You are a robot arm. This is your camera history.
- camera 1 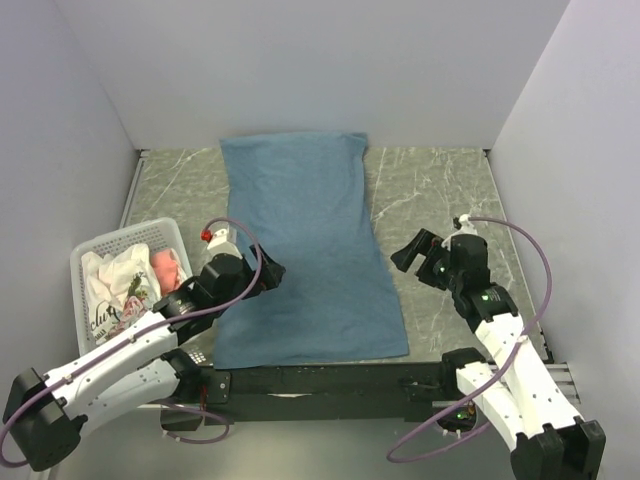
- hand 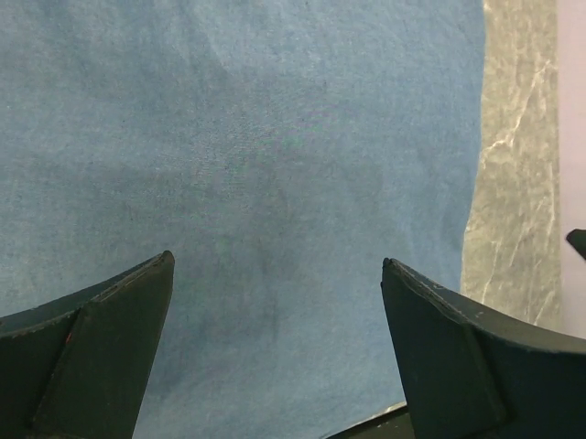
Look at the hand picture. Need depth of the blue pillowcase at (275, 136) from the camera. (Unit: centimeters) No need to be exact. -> 19 cm
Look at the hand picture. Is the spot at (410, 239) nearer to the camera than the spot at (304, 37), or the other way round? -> the spot at (304, 37)
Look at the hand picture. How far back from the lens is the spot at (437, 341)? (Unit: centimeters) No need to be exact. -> 9 cm
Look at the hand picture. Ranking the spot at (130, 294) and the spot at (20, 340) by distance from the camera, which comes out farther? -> the spot at (130, 294)
